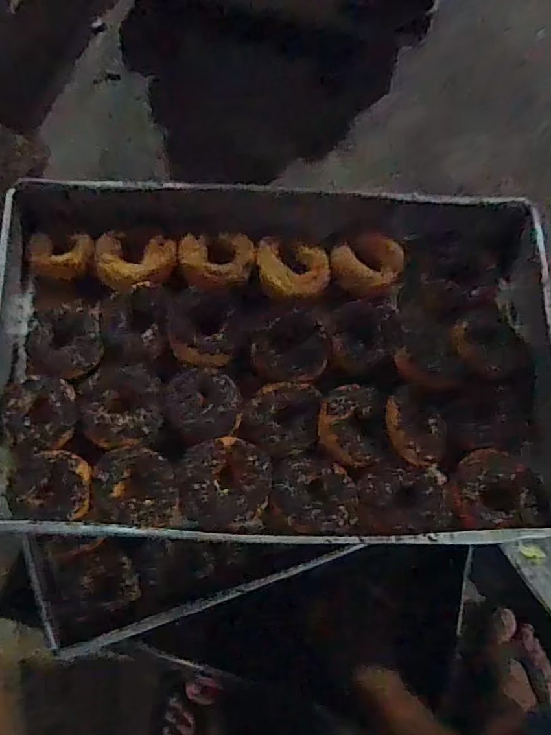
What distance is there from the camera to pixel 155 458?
1.695ft

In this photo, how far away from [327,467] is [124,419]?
224mm

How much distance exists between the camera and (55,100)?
42.13 inches

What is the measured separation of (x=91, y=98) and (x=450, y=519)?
1008 mm

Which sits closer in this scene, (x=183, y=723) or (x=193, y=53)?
(x=183, y=723)

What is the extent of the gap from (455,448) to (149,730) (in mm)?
507

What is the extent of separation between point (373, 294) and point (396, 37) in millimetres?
686

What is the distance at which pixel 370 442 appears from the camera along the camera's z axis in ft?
1.789

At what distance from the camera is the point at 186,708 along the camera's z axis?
21.38 inches

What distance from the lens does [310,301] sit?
24.78 inches

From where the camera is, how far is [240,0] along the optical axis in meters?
1.063

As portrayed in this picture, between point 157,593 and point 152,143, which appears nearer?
point 157,593

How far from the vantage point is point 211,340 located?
0.592 metres

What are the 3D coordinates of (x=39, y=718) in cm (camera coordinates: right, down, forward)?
(-28.6, 42.6, 52.7)

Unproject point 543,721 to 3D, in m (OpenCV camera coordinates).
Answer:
(0.288, 0.377, 0.501)

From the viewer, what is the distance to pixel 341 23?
39.86 inches

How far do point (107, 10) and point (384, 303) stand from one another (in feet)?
2.922

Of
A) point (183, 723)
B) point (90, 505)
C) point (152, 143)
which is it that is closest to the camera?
point (90, 505)

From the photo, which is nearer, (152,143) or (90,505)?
(90,505)

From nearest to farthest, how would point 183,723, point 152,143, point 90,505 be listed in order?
point 90,505, point 183,723, point 152,143

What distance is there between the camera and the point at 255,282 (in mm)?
634

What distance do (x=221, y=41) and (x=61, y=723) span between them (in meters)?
1.149

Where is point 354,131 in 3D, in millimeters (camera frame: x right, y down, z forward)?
(141, -415, 1054)
